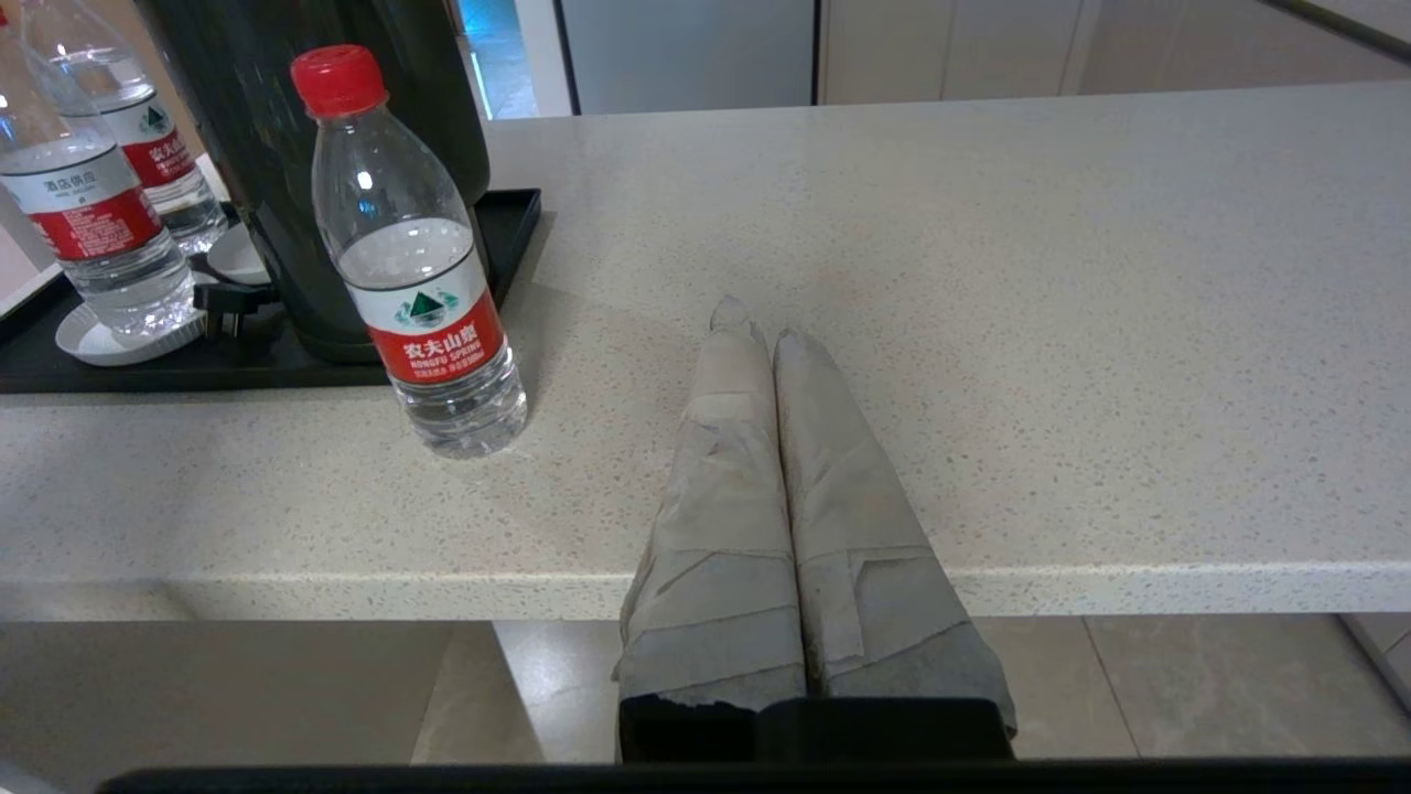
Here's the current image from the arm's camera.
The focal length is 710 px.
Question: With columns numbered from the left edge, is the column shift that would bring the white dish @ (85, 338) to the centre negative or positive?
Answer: Positive

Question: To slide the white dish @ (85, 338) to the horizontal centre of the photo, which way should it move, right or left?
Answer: Right

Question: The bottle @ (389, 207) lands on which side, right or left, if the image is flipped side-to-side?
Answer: Right

